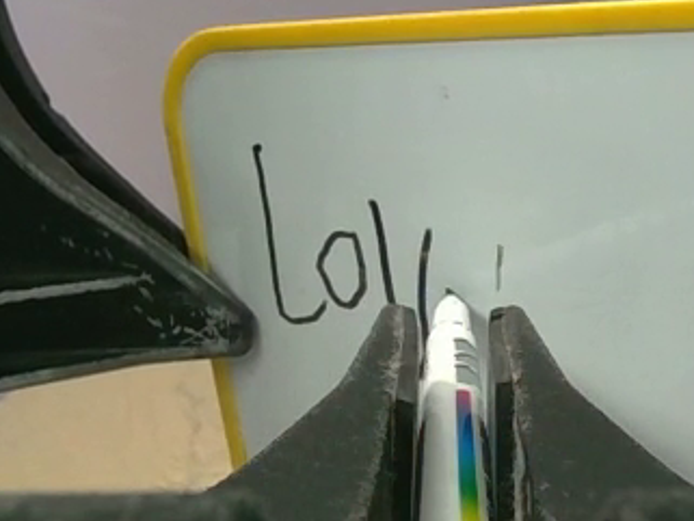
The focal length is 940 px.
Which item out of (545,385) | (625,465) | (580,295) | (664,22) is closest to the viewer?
(625,465)

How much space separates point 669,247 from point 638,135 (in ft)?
0.076

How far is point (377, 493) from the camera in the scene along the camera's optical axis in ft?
0.264

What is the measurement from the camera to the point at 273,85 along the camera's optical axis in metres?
0.235

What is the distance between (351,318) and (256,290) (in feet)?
0.107

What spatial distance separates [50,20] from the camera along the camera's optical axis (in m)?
0.615

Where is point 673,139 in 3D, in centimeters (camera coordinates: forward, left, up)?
(17.2, -6.2, 2.3)

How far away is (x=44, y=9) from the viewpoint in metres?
0.610

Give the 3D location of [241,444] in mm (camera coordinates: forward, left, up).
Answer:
(289, 31, -55)

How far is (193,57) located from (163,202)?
0.449 metres

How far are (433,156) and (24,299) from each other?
0.355 ft

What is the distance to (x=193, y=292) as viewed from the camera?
0.254m

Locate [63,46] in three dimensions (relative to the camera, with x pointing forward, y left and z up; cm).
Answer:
(62.4, 17.9, 13.8)

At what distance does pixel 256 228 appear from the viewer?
255 millimetres

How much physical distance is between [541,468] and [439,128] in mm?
132

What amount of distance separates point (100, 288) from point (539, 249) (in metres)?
0.114

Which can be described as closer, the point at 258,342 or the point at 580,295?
the point at 580,295

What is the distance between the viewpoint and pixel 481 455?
11.4 centimetres

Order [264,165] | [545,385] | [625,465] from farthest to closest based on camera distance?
[264,165] → [545,385] → [625,465]

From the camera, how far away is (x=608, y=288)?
0.192 metres

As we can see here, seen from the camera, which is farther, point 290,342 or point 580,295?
point 290,342

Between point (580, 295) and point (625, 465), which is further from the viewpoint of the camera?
point (580, 295)

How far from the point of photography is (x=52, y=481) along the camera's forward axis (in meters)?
0.572
